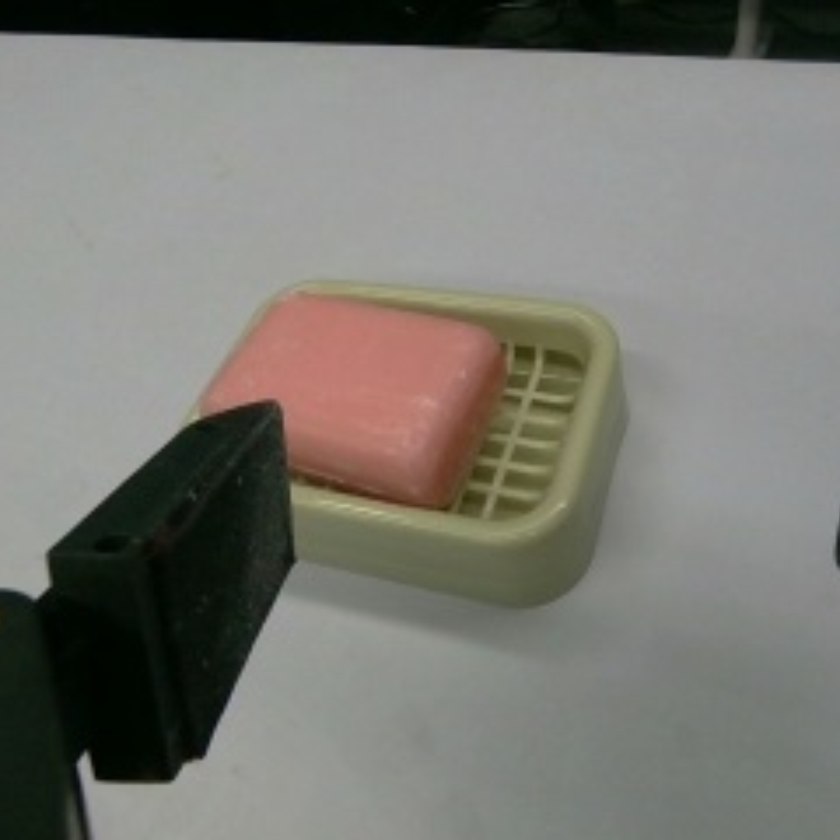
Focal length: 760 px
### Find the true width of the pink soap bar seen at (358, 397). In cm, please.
5.3

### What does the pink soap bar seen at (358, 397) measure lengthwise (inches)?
3.0

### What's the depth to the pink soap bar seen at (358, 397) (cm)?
20.3

